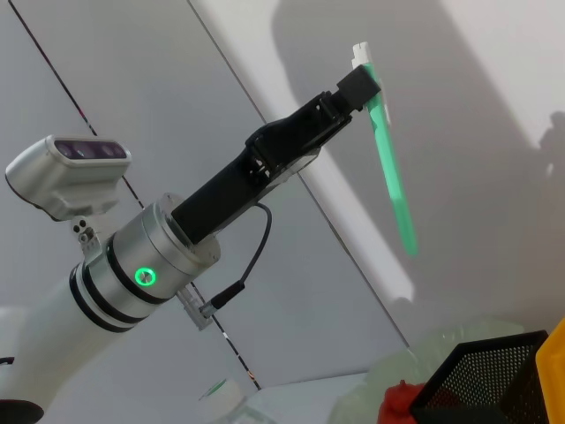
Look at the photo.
Farther one, the spot at (x=516, y=381) or the spot at (x=485, y=186)?
the spot at (x=485, y=186)

What distance is the spot at (x=195, y=374) from the camera at? I need it in cm.
94.9 cm

Of the spot at (x=489, y=215) and the spot at (x=299, y=104), which has the smaller depth?
the spot at (x=489, y=215)

What's the depth to the spot at (x=62, y=13)? I need it in cm.
87.2 cm

I'd like the distance from the camera to the spot at (x=348, y=145). I need it in cm.
60.8 cm

How far does the spot at (x=489, y=215) sit from the spot at (x=62, y=13)? I need it in cm.
73.5 cm

